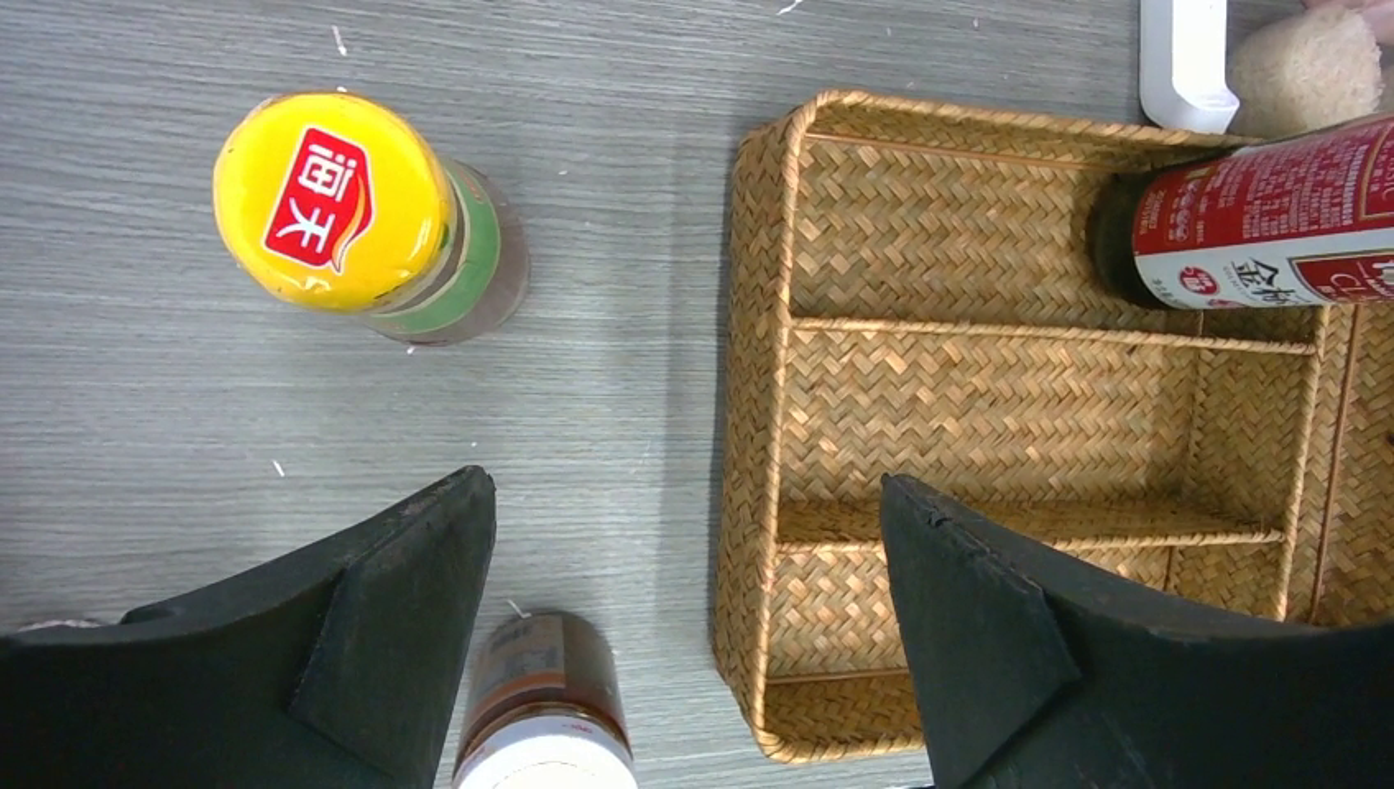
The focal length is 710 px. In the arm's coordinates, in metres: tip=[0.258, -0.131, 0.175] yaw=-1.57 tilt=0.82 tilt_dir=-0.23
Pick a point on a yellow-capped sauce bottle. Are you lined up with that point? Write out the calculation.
Yellow-capped sauce bottle: at (370, 229)
Spot straight below the gripper: (604, 412)
Error right in the picture ≈ -0.053 m
Error up in the picture ≈ 0.046 m
Picture right, in the arm's axes = (cos(yaw), sin(yaw)) = (cos(-1.57), sin(-1.57)) = (0.001, -1.000)
Picture up, in the arm's axes = (-sin(yaw), cos(yaw)) = (1.000, 0.001)
Move = error right × picture right + error up × picture up = -0.053 × (0.001, -1.000) + 0.046 × (1.000, 0.001) = (0.046, 0.053) m
Target = tip + move = (0.258, -0.131) + (0.046, 0.053) = (0.304, -0.078) m
Length of the move = √(0.046² + 0.053²) = 0.070 m
Lined up (within 0.02 m)? 0.070 ≥ 0.02, so no
